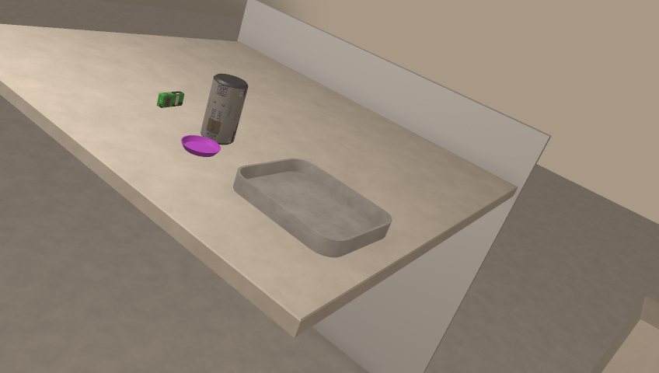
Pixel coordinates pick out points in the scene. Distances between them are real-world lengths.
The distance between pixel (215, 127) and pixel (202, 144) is 4.0 centimetres.
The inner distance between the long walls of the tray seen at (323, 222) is 17.7 centimetres.
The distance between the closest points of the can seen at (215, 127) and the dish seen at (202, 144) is 0.9 centimetres.
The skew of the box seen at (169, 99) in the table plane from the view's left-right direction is 59 degrees.
